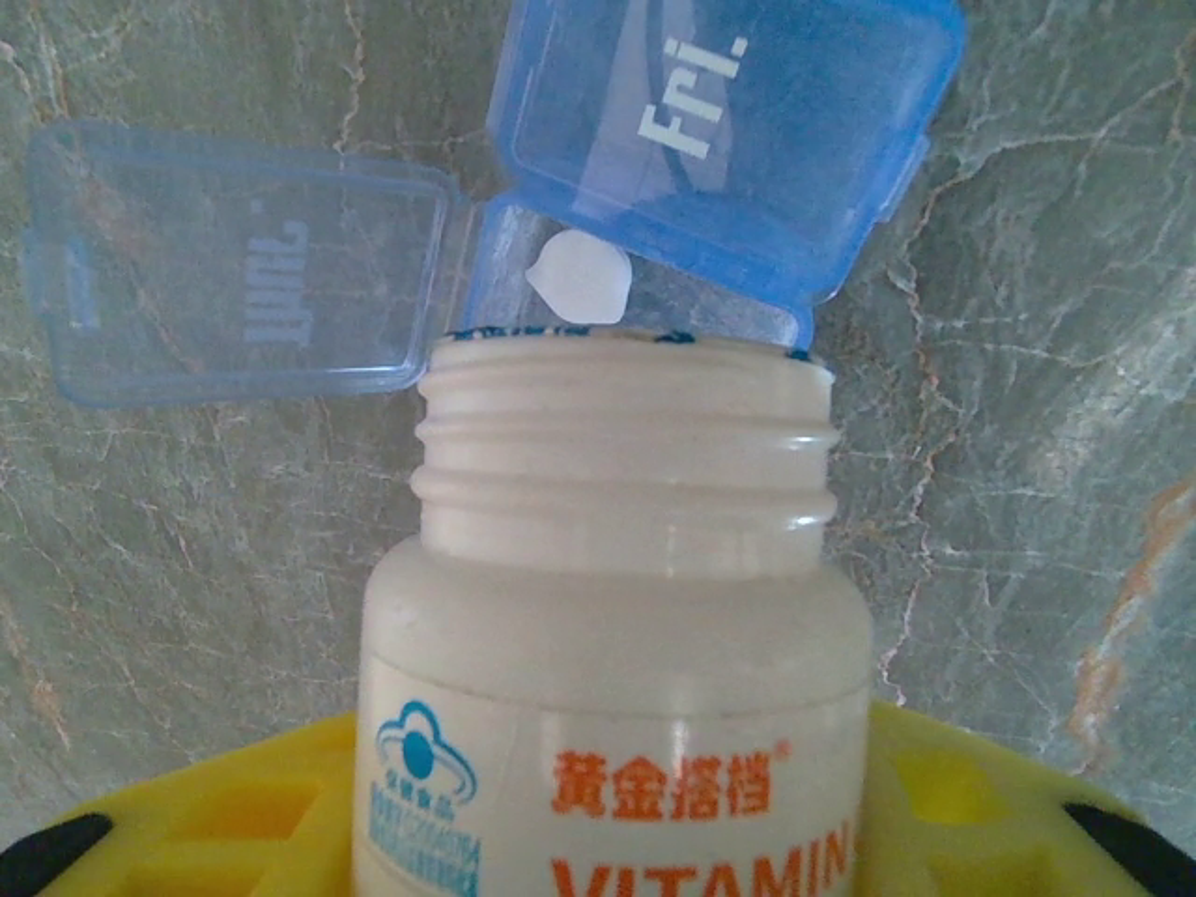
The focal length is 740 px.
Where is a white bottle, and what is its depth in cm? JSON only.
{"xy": [617, 649], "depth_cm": 5.3}
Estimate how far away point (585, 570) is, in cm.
5.6
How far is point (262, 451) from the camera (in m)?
0.139
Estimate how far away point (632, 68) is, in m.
0.069
